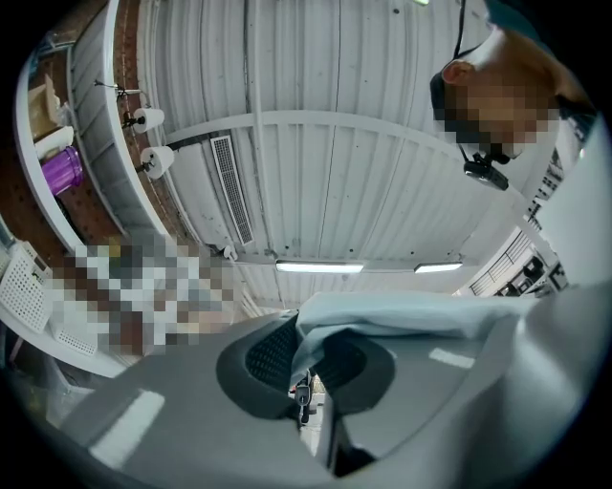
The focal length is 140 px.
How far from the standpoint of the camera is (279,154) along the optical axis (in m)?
1.306

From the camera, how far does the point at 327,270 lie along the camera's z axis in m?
1.940

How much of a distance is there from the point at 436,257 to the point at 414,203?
1580 mm

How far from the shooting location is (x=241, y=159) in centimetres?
134.6

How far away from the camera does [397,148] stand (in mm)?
1159

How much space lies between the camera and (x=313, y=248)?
2213 mm

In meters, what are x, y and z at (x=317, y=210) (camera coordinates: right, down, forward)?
(0.188, -0.401, 1.748)

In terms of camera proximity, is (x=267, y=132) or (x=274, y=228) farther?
(x=274, y=228)

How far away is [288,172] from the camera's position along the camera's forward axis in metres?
1.437

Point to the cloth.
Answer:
(382, 310)

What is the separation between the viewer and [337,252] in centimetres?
224.4

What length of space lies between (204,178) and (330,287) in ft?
9.559

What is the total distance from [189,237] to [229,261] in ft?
2.136

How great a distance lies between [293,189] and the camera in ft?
5.153

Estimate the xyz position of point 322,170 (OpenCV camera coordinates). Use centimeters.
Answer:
(20.9, -75.9, 140.7)

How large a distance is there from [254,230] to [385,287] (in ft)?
10.007

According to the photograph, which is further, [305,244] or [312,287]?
[312,287]

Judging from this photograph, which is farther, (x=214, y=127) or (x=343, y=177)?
(x=343, y=177)
